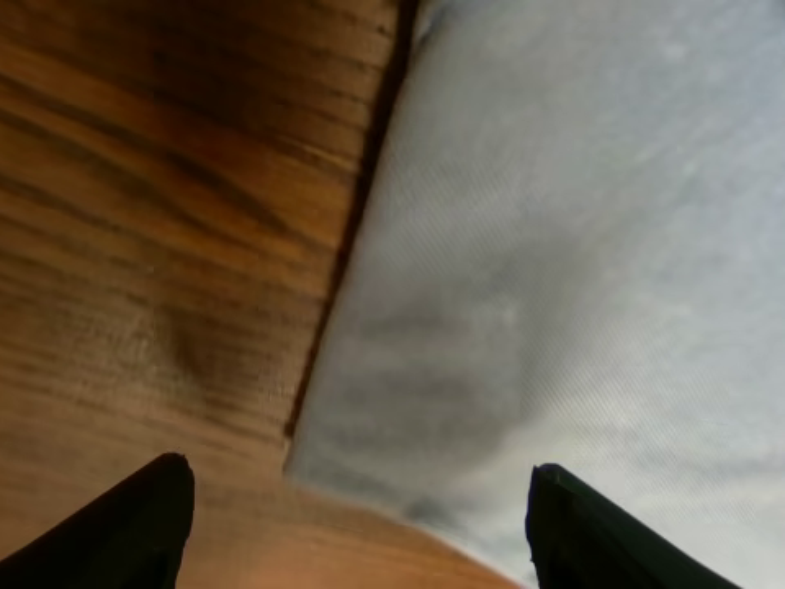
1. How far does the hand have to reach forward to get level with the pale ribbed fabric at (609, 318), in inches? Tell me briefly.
Approx. 0.9 in.
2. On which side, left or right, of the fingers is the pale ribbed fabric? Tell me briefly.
The answer is right.
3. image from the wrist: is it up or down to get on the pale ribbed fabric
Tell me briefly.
Looks like up.
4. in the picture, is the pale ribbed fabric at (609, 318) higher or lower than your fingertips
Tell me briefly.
The pale ribbed fabric at (609, 318) is higher in the picture.
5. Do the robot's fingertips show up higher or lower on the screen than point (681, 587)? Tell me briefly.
The robot's fingertips are higher in the picture.
